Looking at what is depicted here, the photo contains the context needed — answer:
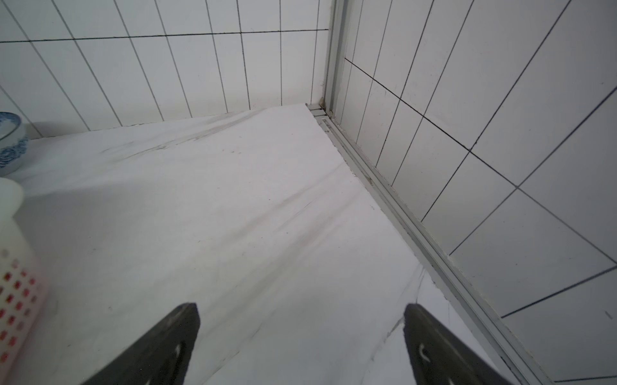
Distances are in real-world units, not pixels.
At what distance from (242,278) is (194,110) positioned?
14.58 inches

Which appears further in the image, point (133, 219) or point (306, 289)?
point (133, 219)

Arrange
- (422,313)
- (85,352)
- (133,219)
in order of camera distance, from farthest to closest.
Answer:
(133,219), (85,352), (422,313)

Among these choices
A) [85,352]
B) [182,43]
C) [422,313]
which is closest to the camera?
[422,313]

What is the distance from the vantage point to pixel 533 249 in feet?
0.72

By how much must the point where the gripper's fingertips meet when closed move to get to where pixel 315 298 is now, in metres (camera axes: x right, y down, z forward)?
(0.015, 0.053, 0.131)

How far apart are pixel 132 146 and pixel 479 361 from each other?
1.612 ft

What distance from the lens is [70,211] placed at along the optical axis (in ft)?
0.93

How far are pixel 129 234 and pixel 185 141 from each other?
19.1cm

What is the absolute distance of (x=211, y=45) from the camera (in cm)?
39.2

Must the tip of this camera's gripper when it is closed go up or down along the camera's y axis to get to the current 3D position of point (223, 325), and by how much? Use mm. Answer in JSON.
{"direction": "down", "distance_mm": 68}

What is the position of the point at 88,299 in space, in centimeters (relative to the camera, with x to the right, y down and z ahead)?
(-21.2, 10.0, 21.4)

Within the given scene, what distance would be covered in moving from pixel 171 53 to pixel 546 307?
2.011 ft

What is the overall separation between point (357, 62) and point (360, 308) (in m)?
0.41

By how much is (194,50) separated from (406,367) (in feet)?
1.71

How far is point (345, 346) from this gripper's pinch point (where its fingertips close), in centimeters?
13.8

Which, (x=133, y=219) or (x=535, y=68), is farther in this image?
(x=133, y=219)

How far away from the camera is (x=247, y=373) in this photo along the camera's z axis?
0.18 m

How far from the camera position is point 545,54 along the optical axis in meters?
0.19

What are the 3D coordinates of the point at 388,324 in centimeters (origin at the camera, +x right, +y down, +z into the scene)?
(8.6, 12.1, 21.2)

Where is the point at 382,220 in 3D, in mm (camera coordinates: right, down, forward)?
(114, 36, 302)

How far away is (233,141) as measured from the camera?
409mm

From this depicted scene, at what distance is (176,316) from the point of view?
0.08m

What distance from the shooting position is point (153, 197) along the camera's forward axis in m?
0.31

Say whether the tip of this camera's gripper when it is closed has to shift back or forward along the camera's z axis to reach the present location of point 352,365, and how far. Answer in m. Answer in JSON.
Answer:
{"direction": "forward", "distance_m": 0.094}

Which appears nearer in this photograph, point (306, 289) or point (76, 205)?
point (306, 289)

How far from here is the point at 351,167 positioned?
0.40 m
